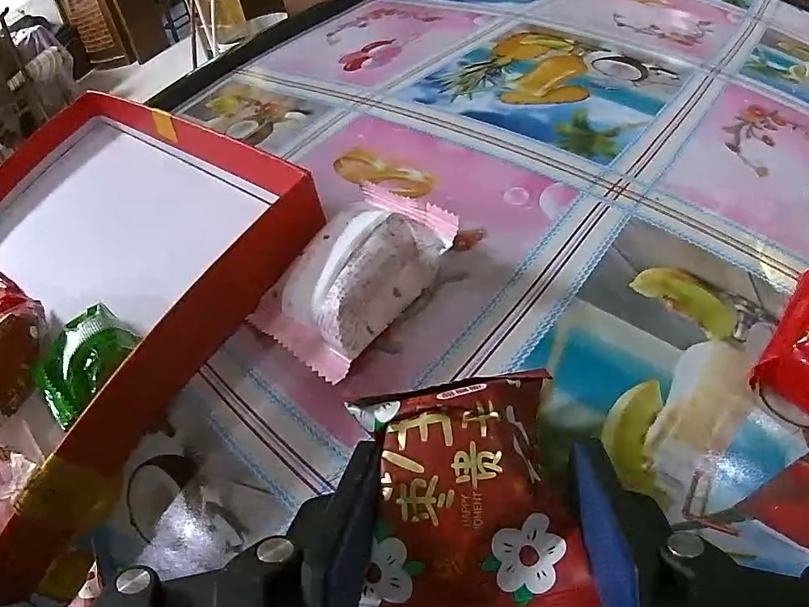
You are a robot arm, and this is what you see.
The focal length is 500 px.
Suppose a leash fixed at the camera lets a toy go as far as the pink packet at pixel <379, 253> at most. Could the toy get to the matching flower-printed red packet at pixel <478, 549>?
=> yes
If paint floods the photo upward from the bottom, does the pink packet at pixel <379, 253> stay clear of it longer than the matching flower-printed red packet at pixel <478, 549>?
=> yes
